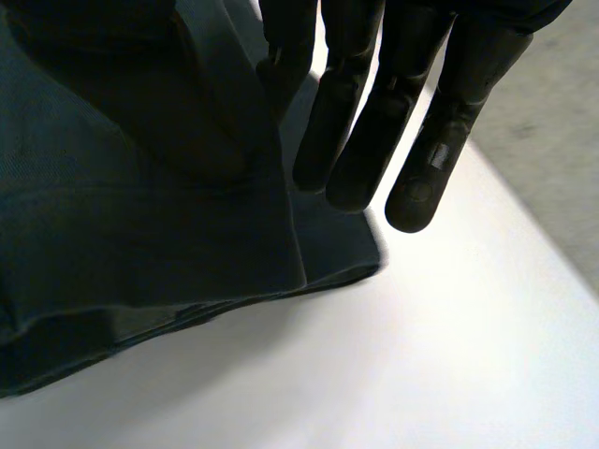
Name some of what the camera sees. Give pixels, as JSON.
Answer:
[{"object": "shorts", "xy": [140, 234]}]

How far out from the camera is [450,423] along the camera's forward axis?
0.264m

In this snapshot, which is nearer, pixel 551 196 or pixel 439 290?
pixel 439 290

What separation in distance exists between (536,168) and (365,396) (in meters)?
0.516

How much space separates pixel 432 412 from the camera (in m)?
0.259

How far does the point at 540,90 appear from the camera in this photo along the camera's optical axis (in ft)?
1.796

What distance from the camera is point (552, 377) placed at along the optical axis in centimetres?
37.3

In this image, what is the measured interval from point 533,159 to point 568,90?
0.348ft

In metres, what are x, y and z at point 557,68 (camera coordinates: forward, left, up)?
(0.528, -0.378, 0.221)

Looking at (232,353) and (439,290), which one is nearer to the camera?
(232,353)

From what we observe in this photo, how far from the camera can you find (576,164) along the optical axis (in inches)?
21.26

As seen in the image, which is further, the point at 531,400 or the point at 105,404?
the point at 531,400

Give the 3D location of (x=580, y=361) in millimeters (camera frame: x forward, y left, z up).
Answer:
(426, -331, -163)

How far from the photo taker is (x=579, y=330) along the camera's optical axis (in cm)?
46.8

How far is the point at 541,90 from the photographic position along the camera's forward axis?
54.6cm

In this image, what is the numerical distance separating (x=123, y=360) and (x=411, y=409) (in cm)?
18.8

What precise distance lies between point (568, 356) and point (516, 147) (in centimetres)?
32.6

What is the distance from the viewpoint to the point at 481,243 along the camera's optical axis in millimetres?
436
